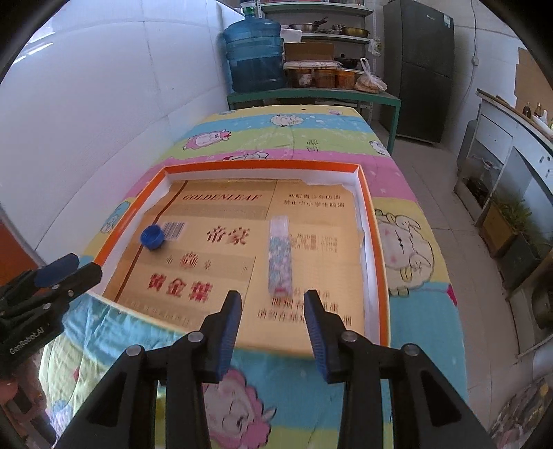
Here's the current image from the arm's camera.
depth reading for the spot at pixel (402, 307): 16.0 cm.
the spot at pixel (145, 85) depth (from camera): 32.2 cm.
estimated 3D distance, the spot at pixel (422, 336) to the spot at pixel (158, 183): 39.1 cm.
